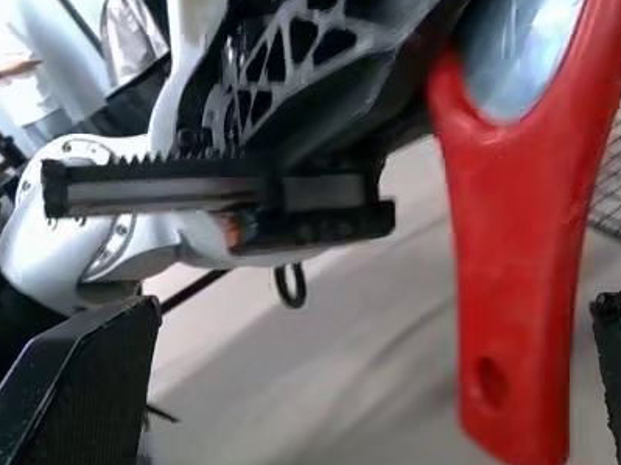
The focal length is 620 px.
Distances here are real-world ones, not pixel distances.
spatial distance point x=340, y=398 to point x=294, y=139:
18 cm
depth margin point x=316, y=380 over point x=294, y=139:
18 cm
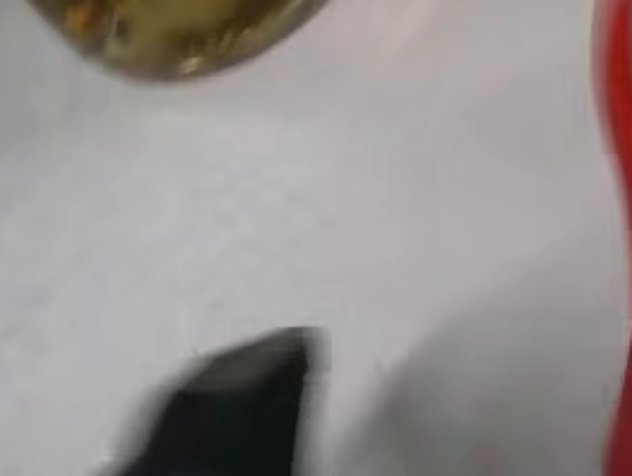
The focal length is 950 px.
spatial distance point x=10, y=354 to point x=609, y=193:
9 cm
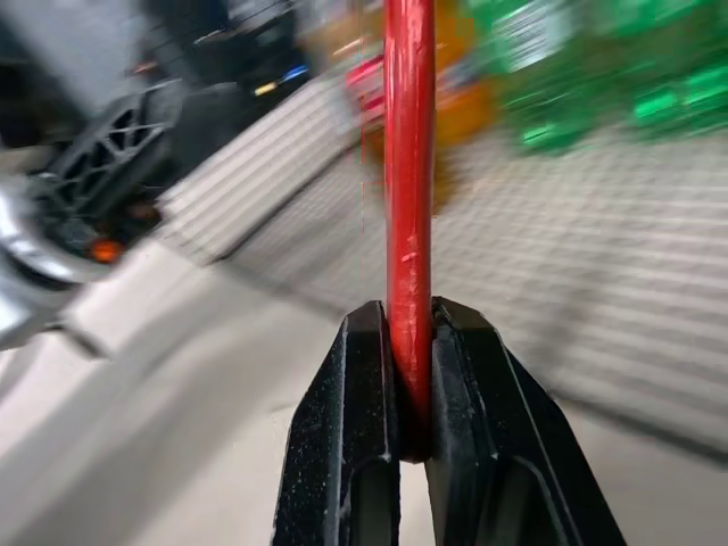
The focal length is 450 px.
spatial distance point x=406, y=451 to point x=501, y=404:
2 cm
